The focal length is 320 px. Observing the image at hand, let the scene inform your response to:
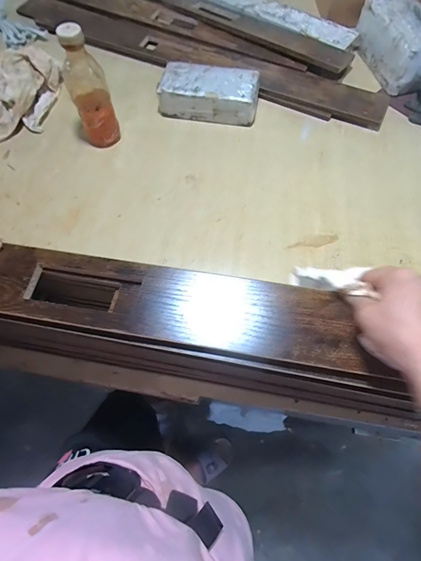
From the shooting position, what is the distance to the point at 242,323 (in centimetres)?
34.4

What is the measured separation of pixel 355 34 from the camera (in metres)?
0.745

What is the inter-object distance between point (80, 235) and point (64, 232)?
0.033 metres

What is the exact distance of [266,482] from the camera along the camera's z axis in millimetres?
1160

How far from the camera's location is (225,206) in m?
0.605

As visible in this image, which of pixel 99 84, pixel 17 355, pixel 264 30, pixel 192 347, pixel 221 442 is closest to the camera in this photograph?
pixel 192 347

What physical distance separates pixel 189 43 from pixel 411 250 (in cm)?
70.4

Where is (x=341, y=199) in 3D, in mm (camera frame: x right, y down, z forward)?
(254, -157, 614)

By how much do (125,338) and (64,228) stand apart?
0.343 meters

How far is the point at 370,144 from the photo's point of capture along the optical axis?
663mm

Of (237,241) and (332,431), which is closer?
(237,241)

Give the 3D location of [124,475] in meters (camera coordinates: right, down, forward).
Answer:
(-0.100, 0.228, 0.369)

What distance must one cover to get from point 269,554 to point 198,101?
140.2cm

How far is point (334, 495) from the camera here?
1.123 meters

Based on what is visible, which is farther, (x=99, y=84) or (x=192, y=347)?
(x=99, y=84)

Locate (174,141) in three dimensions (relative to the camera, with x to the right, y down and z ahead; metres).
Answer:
(-0.076, -0.296, 0.672)

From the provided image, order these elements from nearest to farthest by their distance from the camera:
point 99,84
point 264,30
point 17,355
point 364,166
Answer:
point 17,355 < point 99,84 < point 364,166 < point 264,30

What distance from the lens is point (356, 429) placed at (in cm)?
115.8

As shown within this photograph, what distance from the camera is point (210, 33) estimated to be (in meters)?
0.787

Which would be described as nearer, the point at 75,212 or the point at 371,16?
the point at 75,212

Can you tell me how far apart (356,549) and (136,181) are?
132.5 centimetres

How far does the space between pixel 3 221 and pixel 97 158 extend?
216mm

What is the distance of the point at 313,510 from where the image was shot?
1.121 meters
